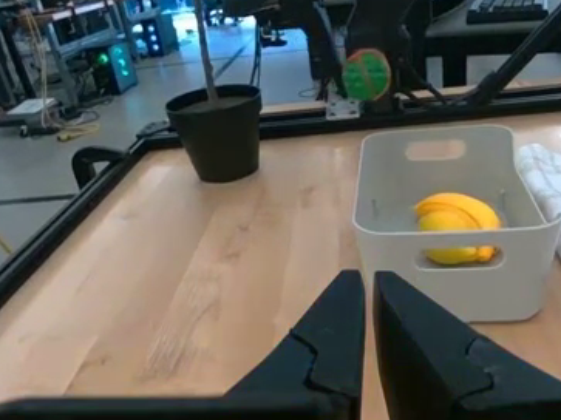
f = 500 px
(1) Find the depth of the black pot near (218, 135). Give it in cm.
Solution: ~61 cm
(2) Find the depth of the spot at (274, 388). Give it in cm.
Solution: ~6 cm
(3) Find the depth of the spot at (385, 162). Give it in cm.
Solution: ~48 cm
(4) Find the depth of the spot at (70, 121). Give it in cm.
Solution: ~400 cm
